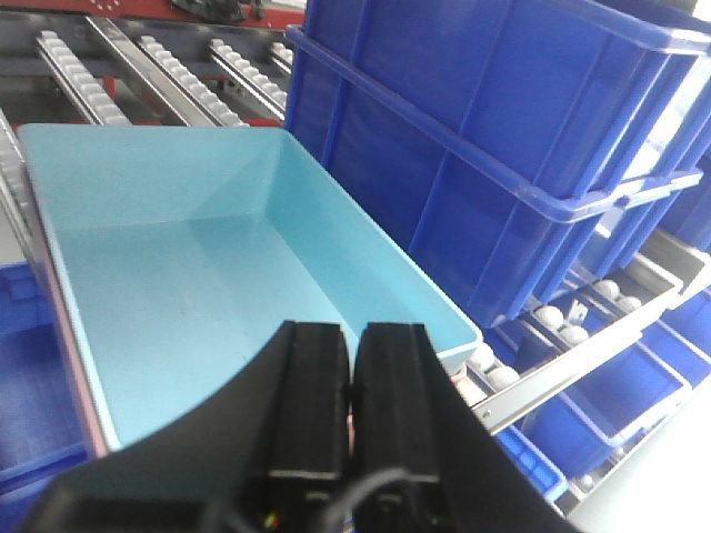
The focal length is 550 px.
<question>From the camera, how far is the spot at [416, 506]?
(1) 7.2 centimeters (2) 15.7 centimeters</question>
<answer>1</answer>
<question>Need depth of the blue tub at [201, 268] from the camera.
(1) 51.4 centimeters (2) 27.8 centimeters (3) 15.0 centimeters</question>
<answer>1</answer>
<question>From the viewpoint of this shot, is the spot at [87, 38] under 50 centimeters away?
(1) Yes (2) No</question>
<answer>2</answer>
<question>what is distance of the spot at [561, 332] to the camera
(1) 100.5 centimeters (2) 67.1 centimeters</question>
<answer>2</answer>
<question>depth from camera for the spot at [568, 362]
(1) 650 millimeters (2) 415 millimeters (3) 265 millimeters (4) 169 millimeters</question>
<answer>1</answer>
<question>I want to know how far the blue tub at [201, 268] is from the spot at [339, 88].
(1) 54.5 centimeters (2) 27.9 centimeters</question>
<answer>2</answer>
